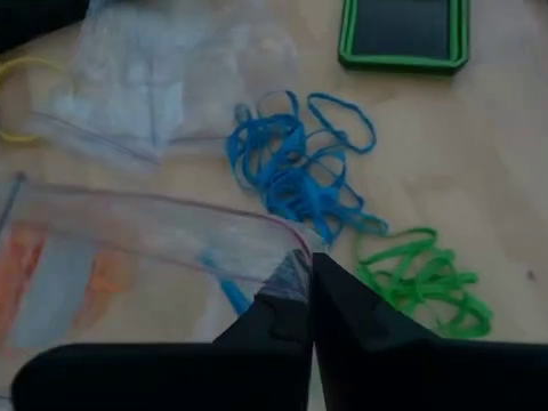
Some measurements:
Which is at less depth: pixel (319, 306) or pixel (1, 207)? Tell me briefly.

Pixel (319, 306).

Find the depth of pixel (316, 63). Answer in a sentence.

Its depth is about 14.4 inches.

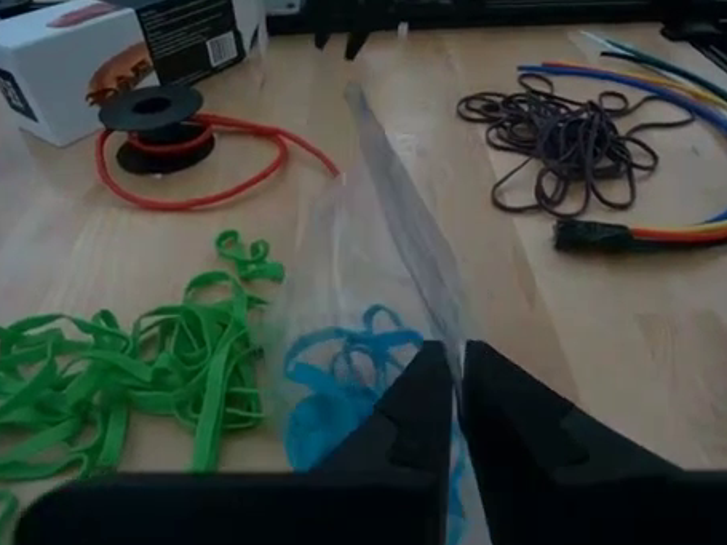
Which is at less depth: pixel (131, 464) or pixel (136, 24)? Tell me briefly.

Pixel (131, 464).

Find the depth of pixel (502, 43). Answer in a sentence.

Its depth is about 19.7 inches.

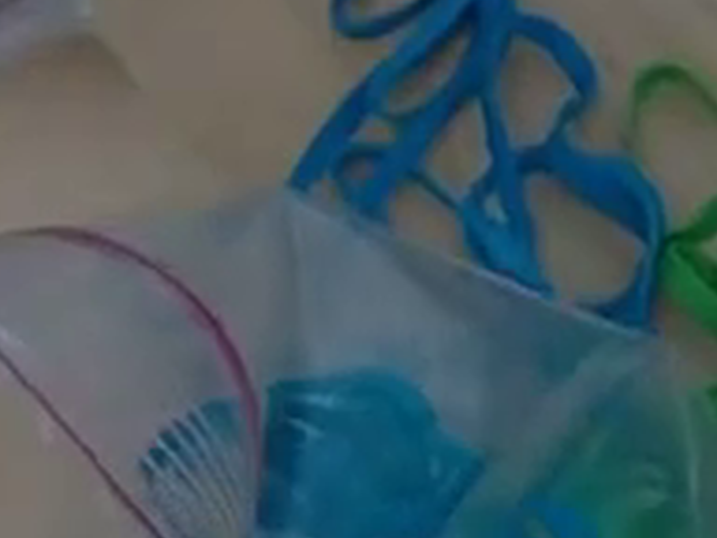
Find the depth of pixel (427, 211). Answer in a sentence.

Its depth is about 11.9 inches.

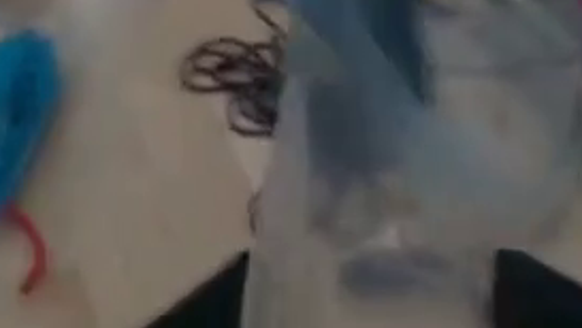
Find the depth of pixel (20, 271). Answer in a sentence.

Its depth is about 12.2 inches.

